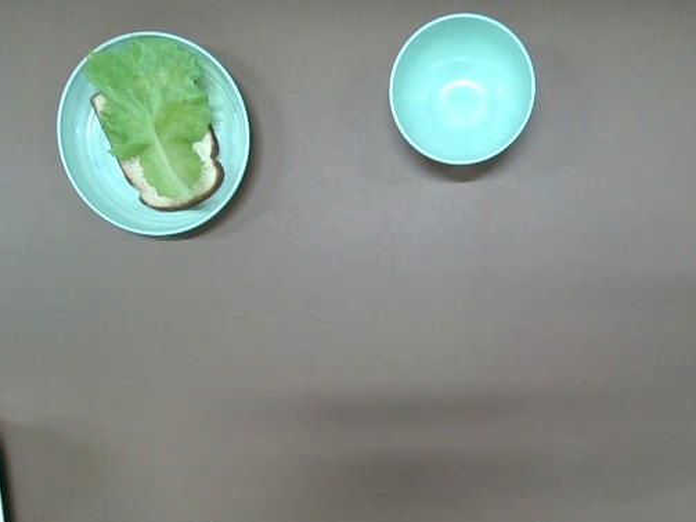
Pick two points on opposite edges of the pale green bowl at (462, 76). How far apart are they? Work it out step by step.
Physical size ≈ 13.6 cm
Edge pixels: (389, 89), (534, 89)
Size in the image = 534 − 389 = 145 px
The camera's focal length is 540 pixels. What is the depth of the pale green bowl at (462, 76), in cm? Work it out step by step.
Depth = focal length × physical size / size in the image = 540 × 13.6 / 145 = 50.6 cm
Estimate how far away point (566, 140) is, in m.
0.545
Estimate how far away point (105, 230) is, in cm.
57.8
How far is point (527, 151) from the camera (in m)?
0.548
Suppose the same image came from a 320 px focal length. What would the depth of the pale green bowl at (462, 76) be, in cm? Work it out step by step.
Depth = focal length × physical size / size in the image = 320 × 13.6 / 145 = 30.0 cm
